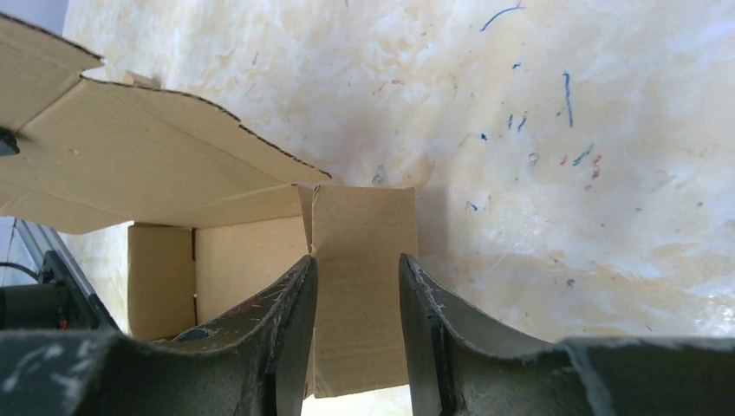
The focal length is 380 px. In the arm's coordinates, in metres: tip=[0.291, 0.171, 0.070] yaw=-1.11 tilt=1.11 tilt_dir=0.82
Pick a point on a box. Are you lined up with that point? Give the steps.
Box: pixel (139, 153)
Going straight down, the gripper lands at: (372, 262)
Error right in the image: about -0.078 m
Error up in the image: about 0.044 m
Image right, in the arm's axes = (cos(yaw), sin(yaw)) = (cos(-1.11), sin(-1.11)) = (0.445, -0.896)
Image up, in the arm's axes = (-sin(yaw), cos(yaw)) = (0.896, 0.445)
Move = error right * image right + error up * image up = -0.078 * (0.445, -0.896) + 0.044 * (0.896, 0.445) = (0.005, 0.089) m
New position = tip + move = (0.291, 0.171) + (0.005, 0.089) = (0.296, 0.260) m
Length of the move = sqrt(0.005^2 + 0.089^2) = 0.089 m
Lined up (within 0.02 m)? 0.089 >= 0.02, so no
